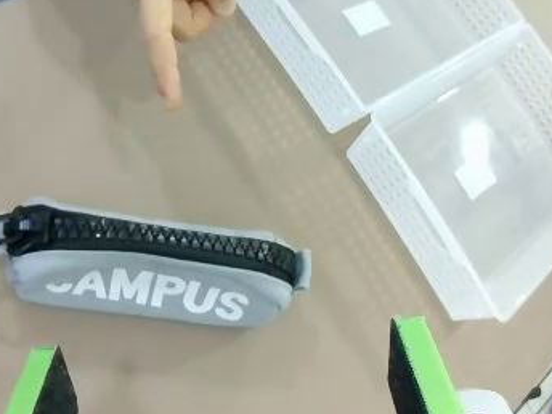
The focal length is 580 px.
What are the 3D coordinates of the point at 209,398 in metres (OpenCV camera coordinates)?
(-0.049, 0.151, 0.441)

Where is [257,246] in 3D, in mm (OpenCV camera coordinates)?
(-12, 27, 396)

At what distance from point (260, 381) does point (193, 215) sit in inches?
5.80

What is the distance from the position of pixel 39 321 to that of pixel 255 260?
173 mm

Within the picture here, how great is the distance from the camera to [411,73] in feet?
2.031

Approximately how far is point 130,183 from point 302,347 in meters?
0.198

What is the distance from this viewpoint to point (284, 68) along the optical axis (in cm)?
55.9

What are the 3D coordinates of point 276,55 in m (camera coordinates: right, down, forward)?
(0.003, -0.148, 0.557)

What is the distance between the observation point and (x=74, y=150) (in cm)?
46.1

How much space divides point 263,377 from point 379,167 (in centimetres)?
20.8

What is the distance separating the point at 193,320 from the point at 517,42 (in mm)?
488

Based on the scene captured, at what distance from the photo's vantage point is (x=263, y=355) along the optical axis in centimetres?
46.7

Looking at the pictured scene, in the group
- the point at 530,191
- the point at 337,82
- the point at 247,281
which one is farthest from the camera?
the point at 530,191

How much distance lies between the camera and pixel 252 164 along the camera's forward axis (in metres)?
0.516

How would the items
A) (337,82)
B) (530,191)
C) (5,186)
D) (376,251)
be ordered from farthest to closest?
(530,191) → (376,251) → (337,82) → (5,186)

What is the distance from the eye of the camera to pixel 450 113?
2.037ft

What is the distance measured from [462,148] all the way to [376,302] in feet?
0.680

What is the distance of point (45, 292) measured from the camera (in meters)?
0.379

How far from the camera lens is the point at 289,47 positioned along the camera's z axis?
532mm

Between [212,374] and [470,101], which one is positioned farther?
[470,101]

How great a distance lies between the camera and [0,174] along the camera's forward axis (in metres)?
0.431

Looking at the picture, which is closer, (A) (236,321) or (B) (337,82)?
(A) (236,321)

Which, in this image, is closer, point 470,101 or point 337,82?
point 337,82
